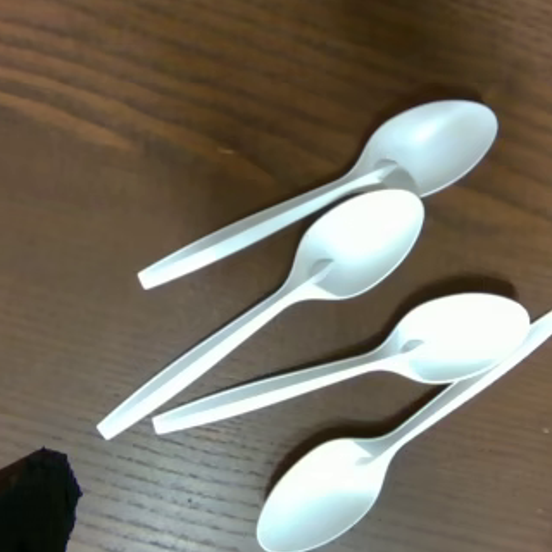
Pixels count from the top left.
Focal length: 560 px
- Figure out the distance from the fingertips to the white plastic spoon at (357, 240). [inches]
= 6.2
